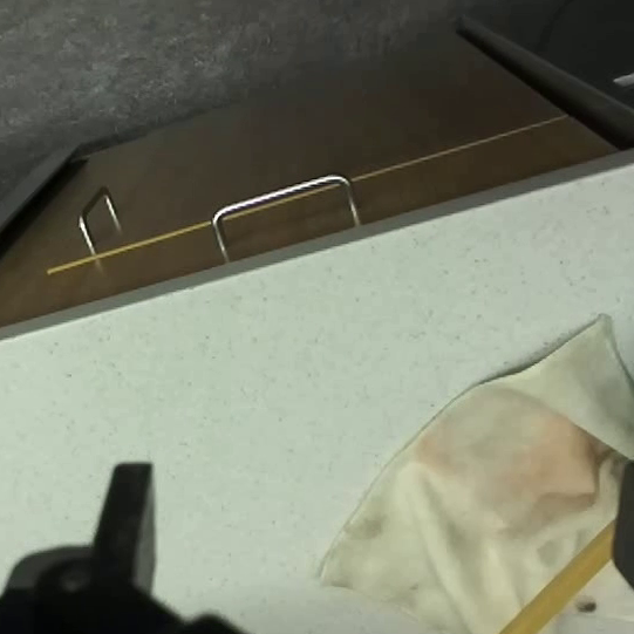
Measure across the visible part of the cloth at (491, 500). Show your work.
Actual size ≈ 24.9 cm
Edges: (404, 610), (615, 348)
Size in the image = √((615 - 404)² + (610 - 348)²) = 336 px
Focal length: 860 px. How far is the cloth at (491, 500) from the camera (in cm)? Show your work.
Depth = focal length × actual size / size in the image = 860 × 24.9 / 336 = 63.7 cm
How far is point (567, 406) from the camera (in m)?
0.549
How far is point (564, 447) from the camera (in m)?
0.589
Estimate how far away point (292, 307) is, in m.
0.563
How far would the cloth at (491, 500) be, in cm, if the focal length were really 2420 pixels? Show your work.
Depth = focal length × actual size / size in the image = 2420 × 24.9 / 336 = 179.3 cm
